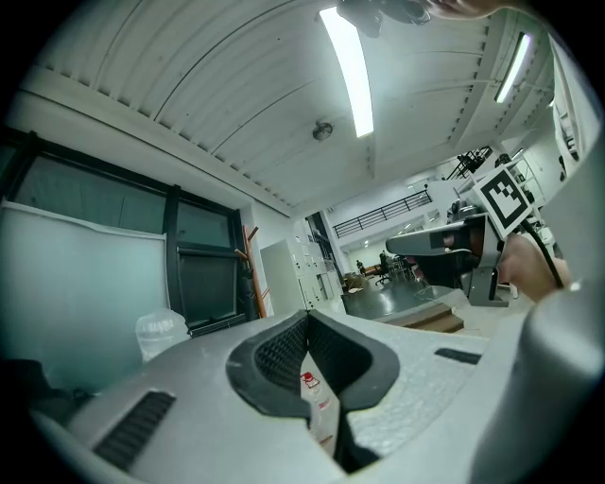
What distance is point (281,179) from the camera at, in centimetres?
218.9cm
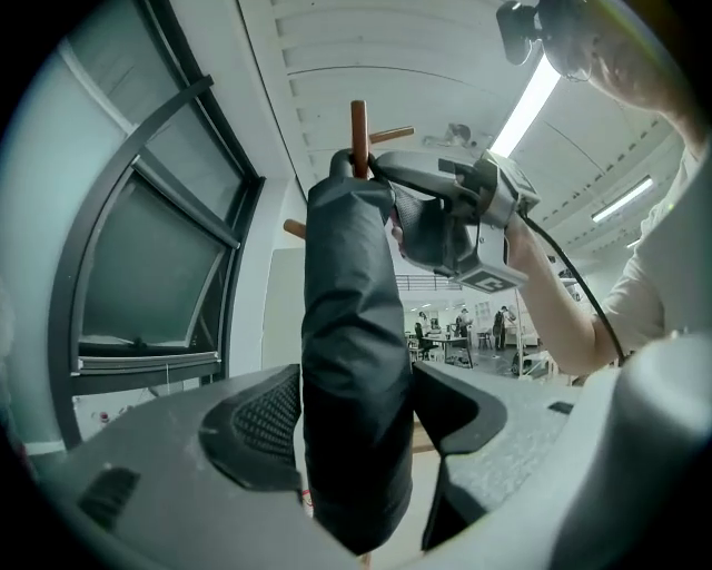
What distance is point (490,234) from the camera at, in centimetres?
12.8cm
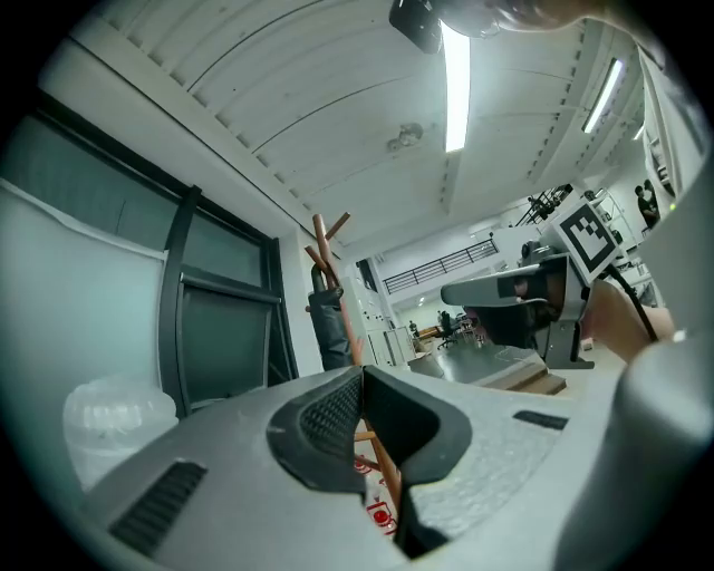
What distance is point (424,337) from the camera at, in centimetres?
607.9cm
